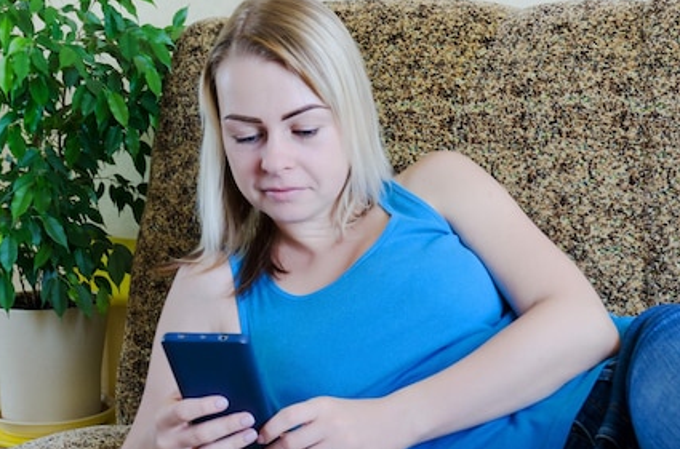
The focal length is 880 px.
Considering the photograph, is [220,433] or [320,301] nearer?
[220,433]

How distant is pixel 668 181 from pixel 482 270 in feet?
0.88

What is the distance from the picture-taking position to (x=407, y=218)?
109 cm

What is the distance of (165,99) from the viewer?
1.48 m

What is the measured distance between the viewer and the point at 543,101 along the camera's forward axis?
1198mm

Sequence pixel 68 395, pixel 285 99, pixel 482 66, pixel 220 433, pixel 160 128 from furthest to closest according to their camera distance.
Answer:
pixel 68 395
pixel 160 128
pixel 482 66
pixel 285 99
pixel 220 433

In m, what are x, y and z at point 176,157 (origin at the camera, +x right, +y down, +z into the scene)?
(-0.26, -0.11, 1.43)

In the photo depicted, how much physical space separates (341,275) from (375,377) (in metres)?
0.14

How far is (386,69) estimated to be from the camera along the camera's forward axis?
4.26 feet

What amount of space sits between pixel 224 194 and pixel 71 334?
760 mm

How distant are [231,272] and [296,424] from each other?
33 cm

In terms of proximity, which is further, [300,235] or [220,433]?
[300,235]

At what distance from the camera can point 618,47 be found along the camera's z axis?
1169 millimetres

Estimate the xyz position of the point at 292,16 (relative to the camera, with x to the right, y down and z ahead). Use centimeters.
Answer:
(-6, -25, 106)

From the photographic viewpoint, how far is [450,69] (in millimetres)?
1271

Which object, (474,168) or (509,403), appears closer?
(509,403)

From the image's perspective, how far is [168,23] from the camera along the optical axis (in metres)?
1.90

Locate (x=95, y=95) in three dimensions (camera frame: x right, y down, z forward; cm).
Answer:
(-44, -23, 160)

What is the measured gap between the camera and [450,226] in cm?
112

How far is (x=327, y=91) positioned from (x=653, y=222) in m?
0.45

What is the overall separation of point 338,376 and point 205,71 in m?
0.42

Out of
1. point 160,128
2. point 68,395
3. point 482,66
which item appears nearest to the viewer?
point 482,66

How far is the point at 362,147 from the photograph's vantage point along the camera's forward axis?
1086 millimetres
